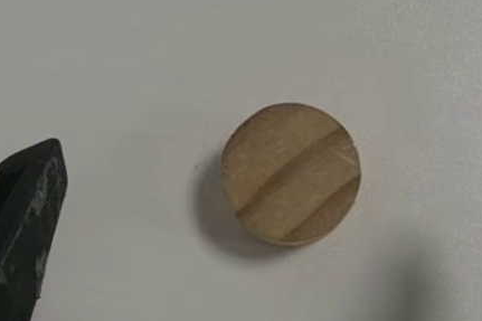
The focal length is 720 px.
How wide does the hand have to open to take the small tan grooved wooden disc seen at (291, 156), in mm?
31mm
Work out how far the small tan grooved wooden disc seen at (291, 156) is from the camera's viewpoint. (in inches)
6.4in
